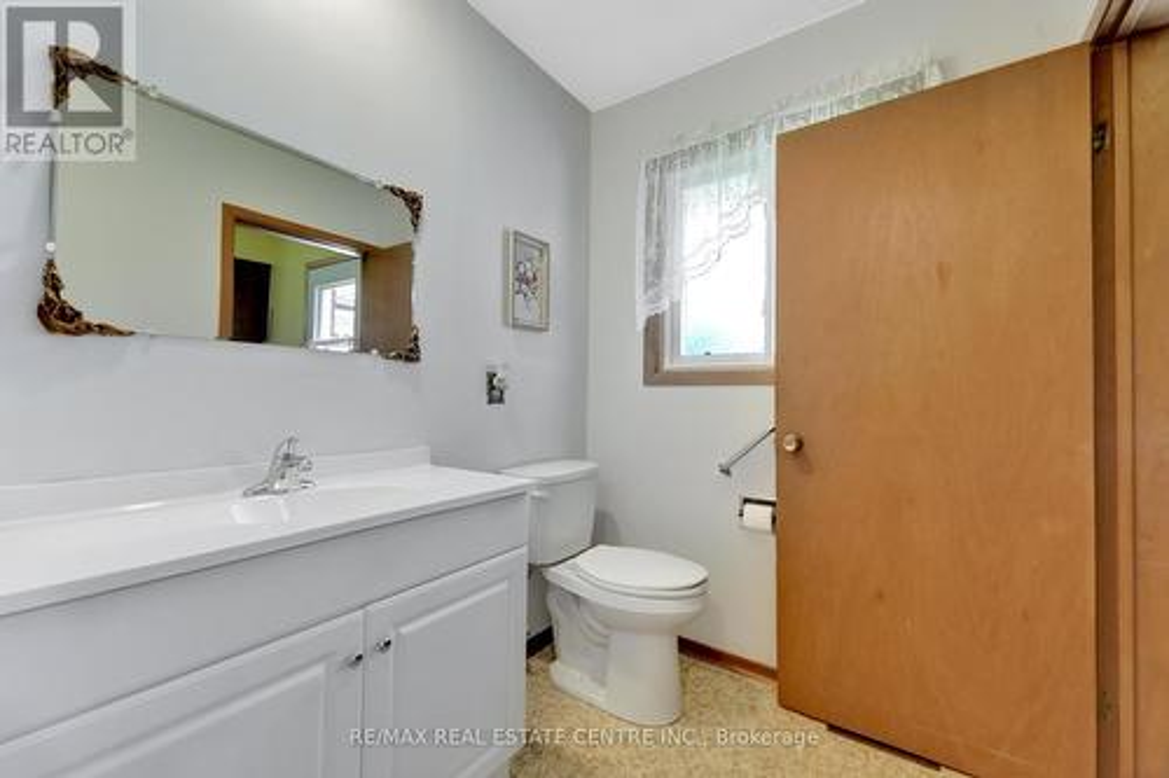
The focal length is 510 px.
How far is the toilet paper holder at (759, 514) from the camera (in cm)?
193.0
